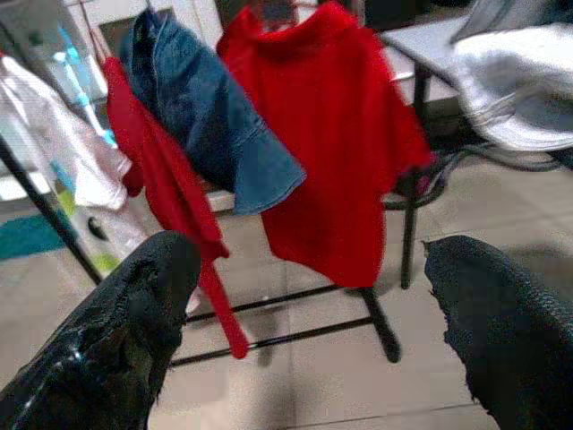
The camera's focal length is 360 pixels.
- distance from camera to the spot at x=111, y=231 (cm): 66.1
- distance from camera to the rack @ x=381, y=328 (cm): 90.3
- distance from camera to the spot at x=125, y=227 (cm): 65.5
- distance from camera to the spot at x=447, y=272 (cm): 9.3
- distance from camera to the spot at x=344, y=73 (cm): 53.0
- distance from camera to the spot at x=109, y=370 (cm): 6.1
